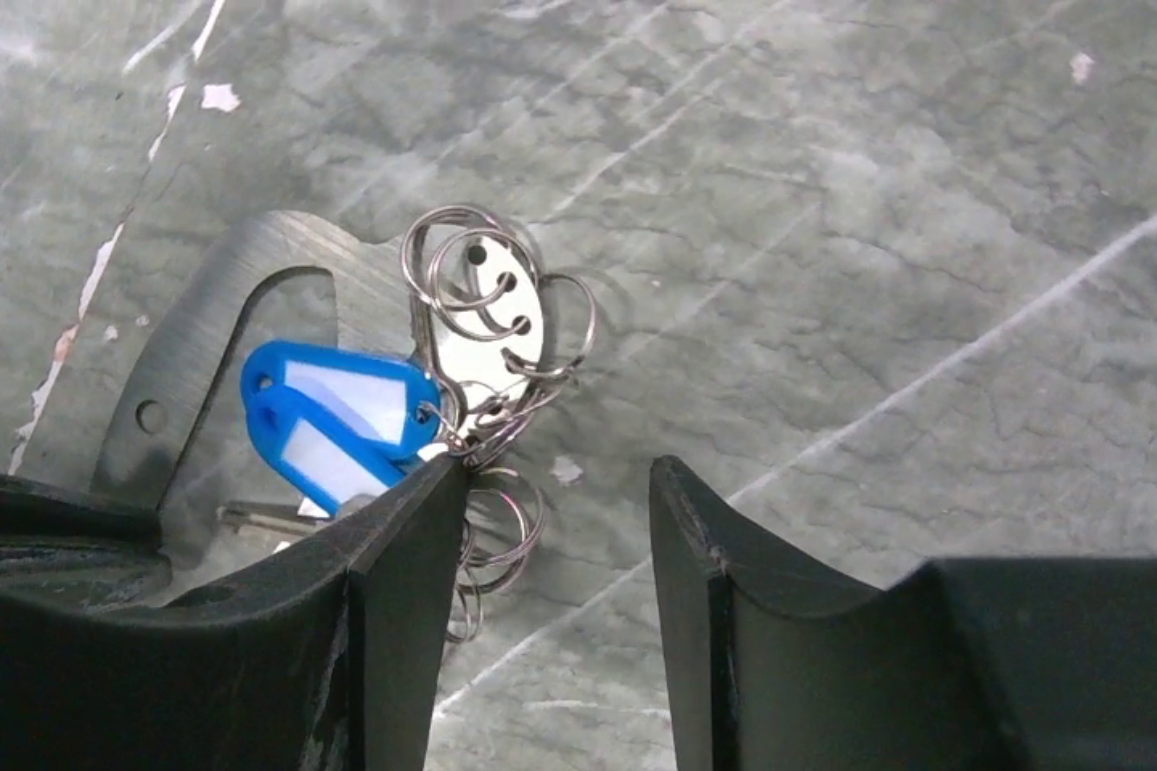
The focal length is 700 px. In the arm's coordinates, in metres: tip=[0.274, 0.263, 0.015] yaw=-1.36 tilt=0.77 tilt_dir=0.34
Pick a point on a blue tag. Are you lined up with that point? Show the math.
Blue tag: at (372, 389)
Spot straight below the gripper: (563, 463)
Gap right in the image ≈ -0.040 m
Gap up in the image ≈ 0.017 m
Image right, in the arm's axes = (cos(yaw), sin(yaw)) = (cos(-1.36), sin(-1.36)) = (0.209, -0.978)
Image up, in the arm's axes = (-sin(yaw), cos(yaw)) = (0.978, 0.209)
Move = gap right × image right + gap up × image up = -0.040 × (0.209, -0.978) + 0.017 × (0.978, 0.209) = (0.008, 0.043) m
Goal = tip + move = (0.274, 0.263) + (0.008, 0.043) = (0.282, 0.306) m
Length of the move = √(0.008² + 0.043²) = 0.044 m
Lined up (within 0.02 m)? 0.044 ≥ 0.02, so no
